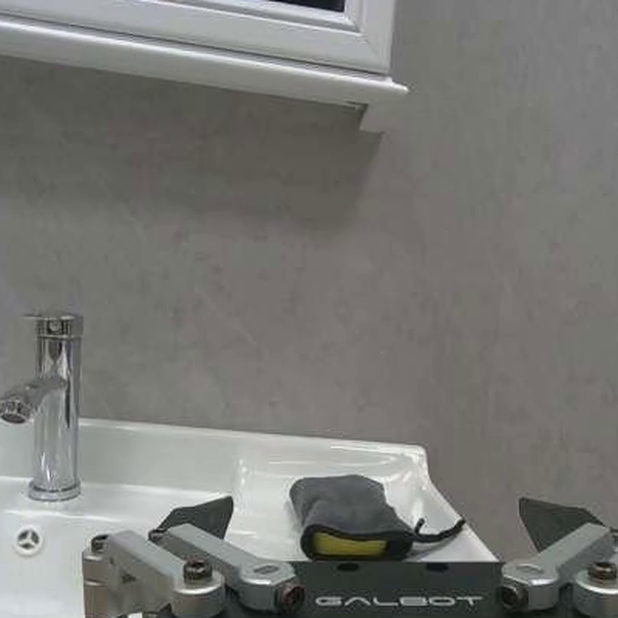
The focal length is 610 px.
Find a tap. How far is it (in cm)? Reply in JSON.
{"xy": [51, 470], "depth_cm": 61.8}
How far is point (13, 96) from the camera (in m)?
0.653
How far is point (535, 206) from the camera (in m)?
0.739
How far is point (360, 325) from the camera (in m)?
0.726
